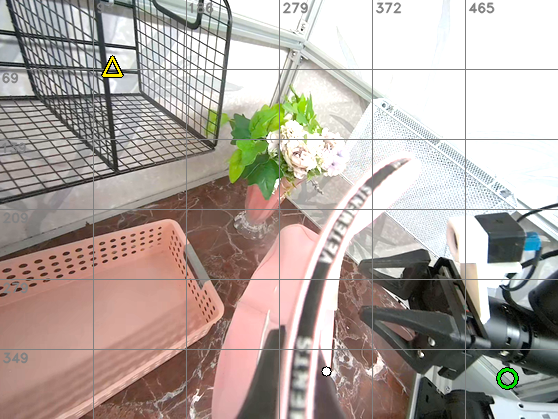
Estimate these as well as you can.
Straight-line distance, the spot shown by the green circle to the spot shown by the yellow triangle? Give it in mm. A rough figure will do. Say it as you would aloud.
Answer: one thousand one hundred twenty-one millimetres
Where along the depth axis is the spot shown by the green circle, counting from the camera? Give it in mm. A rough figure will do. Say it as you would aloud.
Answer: six hundred fourteen millimetres
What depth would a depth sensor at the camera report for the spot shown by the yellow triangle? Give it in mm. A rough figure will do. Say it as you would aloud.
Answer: three hundred seventy-three millimetres
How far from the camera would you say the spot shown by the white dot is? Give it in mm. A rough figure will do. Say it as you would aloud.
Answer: seventy millimetres
